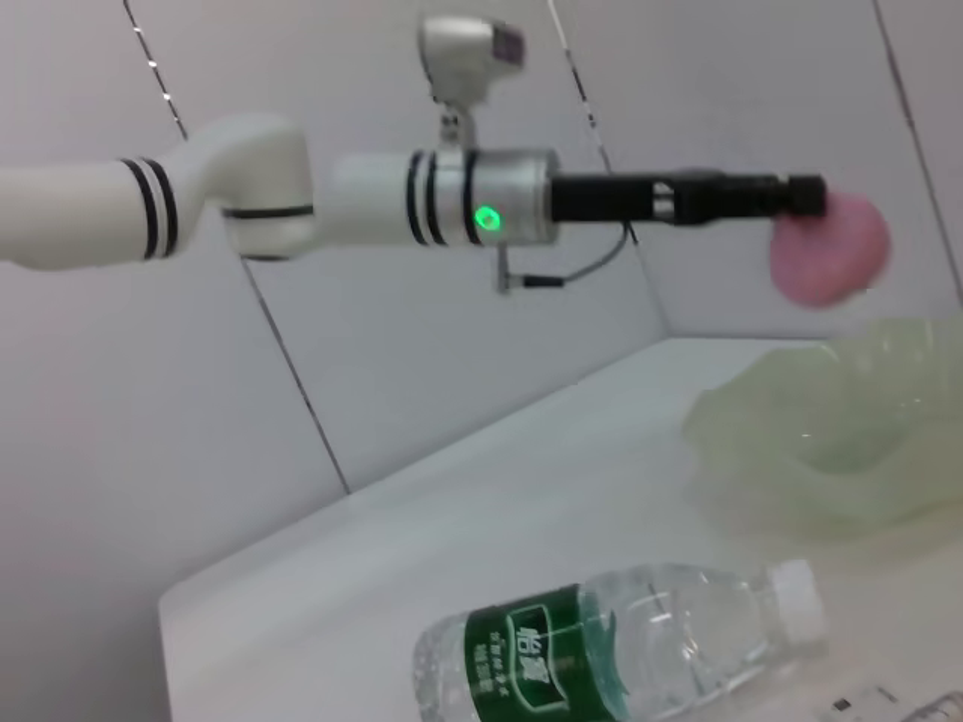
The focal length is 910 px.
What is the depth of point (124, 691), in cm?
90.7
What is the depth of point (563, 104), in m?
0.996
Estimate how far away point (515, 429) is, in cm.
94.6
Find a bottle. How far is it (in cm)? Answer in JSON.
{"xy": [643, 643], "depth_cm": 39.7}
